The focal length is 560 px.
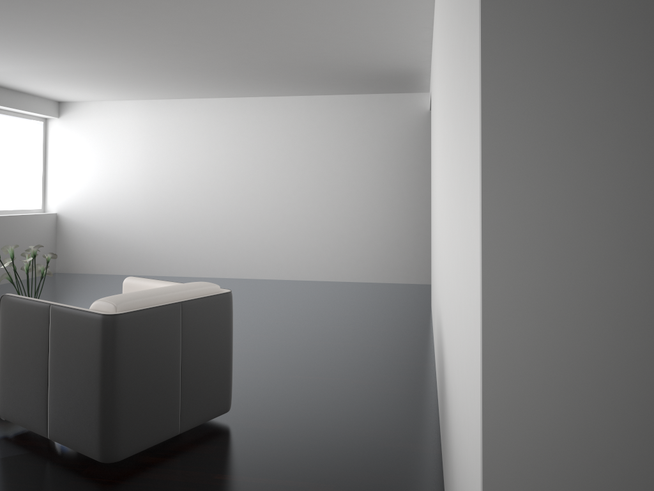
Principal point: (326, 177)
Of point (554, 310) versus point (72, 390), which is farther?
point (72, 390)

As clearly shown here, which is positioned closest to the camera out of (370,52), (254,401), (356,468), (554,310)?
(554,310)

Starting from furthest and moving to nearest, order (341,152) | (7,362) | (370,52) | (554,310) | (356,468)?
(341,152), (370,52), (7,362), (356,468), (554,310)

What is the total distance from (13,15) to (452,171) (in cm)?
400

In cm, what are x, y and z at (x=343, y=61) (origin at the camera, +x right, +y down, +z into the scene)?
(16, -117, 568)

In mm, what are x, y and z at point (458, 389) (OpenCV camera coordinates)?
(308, 493, 1312)

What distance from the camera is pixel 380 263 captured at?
292 inches

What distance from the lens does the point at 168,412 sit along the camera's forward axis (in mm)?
2546

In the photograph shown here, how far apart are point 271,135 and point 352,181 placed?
1.29 metres

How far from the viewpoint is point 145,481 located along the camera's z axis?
2269 millimetres

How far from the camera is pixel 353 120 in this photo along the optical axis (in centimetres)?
753

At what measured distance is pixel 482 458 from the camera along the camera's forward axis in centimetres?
81

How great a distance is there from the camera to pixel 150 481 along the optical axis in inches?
89.5

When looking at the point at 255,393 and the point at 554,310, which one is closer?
the point at 554,310

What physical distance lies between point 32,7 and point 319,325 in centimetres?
340

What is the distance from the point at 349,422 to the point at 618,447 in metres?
2.28

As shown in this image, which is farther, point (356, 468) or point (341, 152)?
point (341, 152)

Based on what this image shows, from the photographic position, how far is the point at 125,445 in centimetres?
236

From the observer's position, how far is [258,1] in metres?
3.92

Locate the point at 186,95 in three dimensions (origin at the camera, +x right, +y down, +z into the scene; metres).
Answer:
(-1.91, -1.12, 7.68)

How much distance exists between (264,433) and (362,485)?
25.9 inches

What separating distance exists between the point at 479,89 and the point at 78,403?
231cm

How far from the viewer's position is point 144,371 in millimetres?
2436
